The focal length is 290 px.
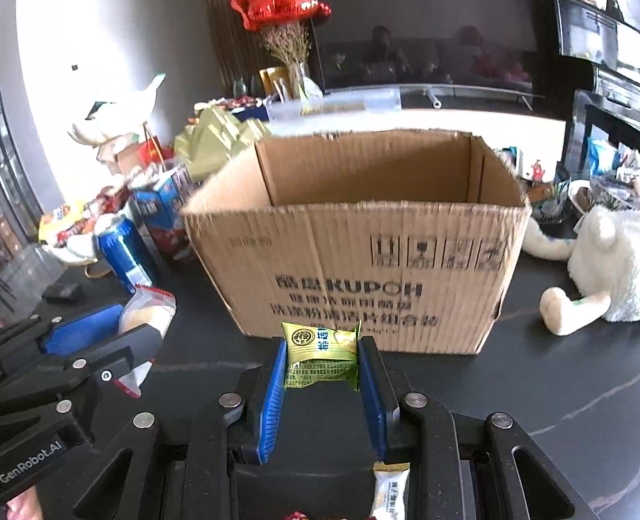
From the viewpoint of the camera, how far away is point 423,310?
0.198 metres

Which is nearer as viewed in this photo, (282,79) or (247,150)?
(247,150)

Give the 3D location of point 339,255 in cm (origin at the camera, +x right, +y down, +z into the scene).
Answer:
(1.2, -0.2, 18.0)

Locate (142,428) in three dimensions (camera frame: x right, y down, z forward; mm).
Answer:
(-48, 45, 59)

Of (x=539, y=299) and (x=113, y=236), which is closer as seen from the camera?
(x=539, y=299)

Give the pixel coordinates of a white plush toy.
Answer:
(621, 262)

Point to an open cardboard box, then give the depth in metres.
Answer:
(365, 262), 0.180 metres

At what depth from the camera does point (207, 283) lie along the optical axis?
0.367 metres

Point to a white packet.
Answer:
(390, 495)

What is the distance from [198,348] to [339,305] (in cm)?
17.3

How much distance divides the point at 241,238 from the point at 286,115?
298 mm

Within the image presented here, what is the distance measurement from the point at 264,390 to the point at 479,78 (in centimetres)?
168.5

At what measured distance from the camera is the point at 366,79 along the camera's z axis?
51.72 inches

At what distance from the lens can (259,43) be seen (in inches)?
50.46

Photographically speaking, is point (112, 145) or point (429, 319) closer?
point (429, 319)

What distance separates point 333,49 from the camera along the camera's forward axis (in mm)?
1222

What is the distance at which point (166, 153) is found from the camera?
7.517 feet

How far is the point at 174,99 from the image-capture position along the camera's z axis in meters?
2.422

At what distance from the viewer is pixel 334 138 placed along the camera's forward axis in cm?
27.5

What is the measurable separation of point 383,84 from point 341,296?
1.489 metres
